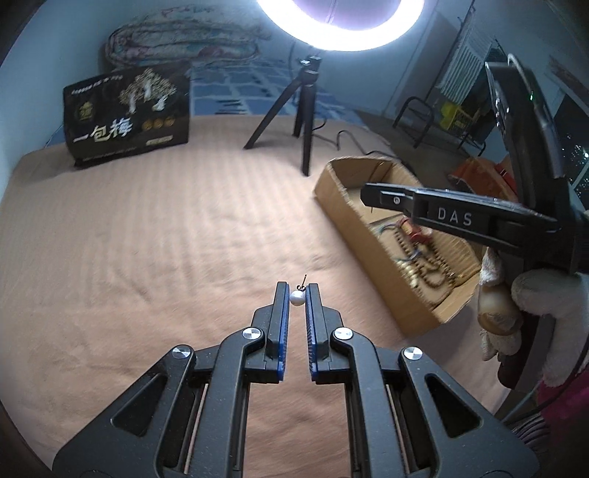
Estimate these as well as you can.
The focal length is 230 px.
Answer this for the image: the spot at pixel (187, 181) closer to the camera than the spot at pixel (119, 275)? no
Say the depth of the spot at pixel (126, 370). about 13.5 cm
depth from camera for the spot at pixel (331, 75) about 144.2 cm
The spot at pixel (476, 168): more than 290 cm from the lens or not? no
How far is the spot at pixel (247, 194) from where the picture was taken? about 31.1 cm
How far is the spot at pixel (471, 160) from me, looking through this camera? about 119.8 cm
